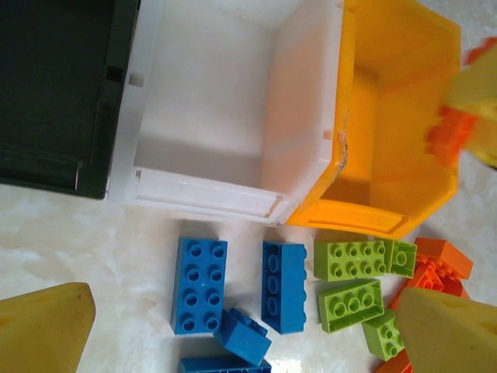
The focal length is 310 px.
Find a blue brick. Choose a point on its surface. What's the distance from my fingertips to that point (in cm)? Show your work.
Where the fingertips would meet: at (246, 300), depth ≈ 9.4 cm
Blue brick: at (200, 259), depth ≈ 21.0 cm
Ahead = object depth − fingertip depth = 21.0 − 9.4 = 11.6 cm
Right of the fingertips ≈ -3.0 cm
Down from the fingertips ≈ 1.4 cm
Straight-line distance = √(ahead² + right² + down²) = √(11.6² + (-3.0)² + 1.4²) = 12.1 cm
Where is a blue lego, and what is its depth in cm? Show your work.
Pixel: (241, 334)
Opposite edges: (221, 324), (267, 349)
Apparent span = √((267 − 221)² + (349 − 324)²) = 52 px
True span ≈ 3.6 cm
Distance = focal length × true span / apparent span = 310 × 3.6 / 52 = 21.5 cm
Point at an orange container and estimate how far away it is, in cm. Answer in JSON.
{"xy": [399, 62], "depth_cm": 28.4}
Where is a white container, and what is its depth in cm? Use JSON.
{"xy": [227, 116], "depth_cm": 24.4}
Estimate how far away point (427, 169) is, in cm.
24.8
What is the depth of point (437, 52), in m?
0.255
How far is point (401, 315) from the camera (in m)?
0.092
